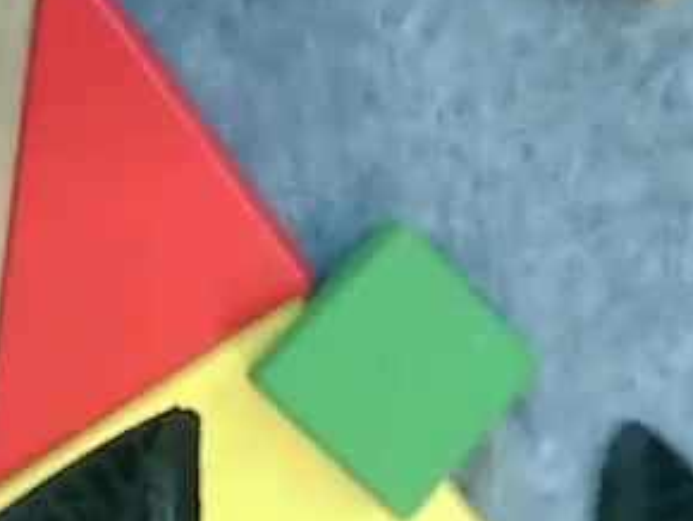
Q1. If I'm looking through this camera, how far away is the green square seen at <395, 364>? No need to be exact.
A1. ~16 cm

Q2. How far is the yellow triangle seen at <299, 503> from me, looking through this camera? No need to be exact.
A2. ~18 cm

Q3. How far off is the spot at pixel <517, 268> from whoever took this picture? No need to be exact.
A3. ~18 cm

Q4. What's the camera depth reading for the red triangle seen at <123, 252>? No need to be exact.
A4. ~17 cm

